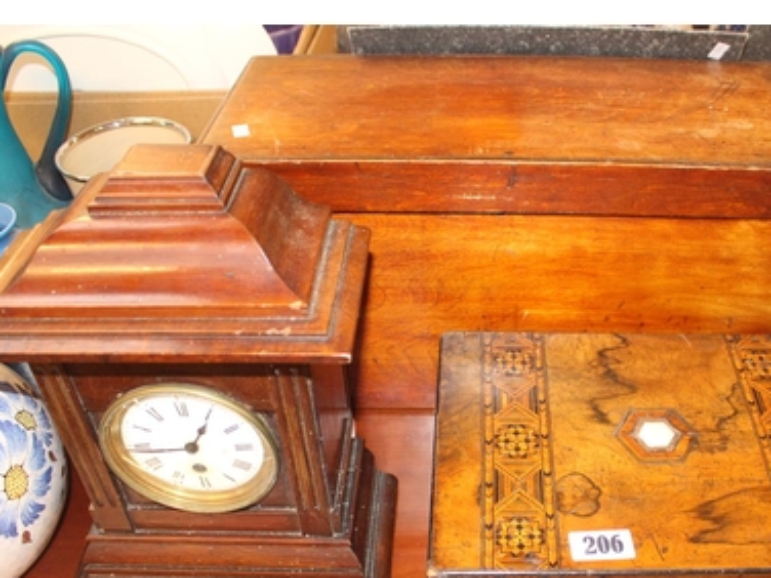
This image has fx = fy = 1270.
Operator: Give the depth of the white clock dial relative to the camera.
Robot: 767 mm.
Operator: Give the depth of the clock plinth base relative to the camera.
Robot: 823 mm.
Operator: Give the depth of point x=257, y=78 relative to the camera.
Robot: 940 mm.
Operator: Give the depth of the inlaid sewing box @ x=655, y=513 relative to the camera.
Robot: 767 mm.
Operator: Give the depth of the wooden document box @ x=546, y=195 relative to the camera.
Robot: 857 mm.
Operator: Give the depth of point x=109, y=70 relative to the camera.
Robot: 1122 mm.
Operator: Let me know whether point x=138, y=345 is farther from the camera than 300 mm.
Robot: Yes.
